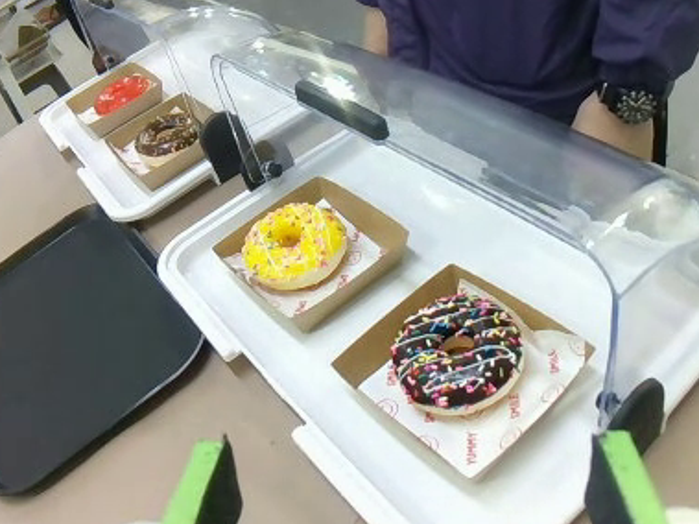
Q1. I'd like to know the width of the yellow donut near column 294, row 250. [centimeters]
A1. 8.8 cm.

Q2. I'd like to know the width of the small brown cardboard holder near column 305, row 309. [centimeters]
A2. 12.8 cm.

Q3. Which object lies further away from the lens, the small brown cardboard holder near column 305, row 309 or the black tray near column 67, row 340?
A3. The black tray.

Q4. From the camera, how far is the yellow donut near column 294, row 250, in centimeters?
A4. 56.4 cm.

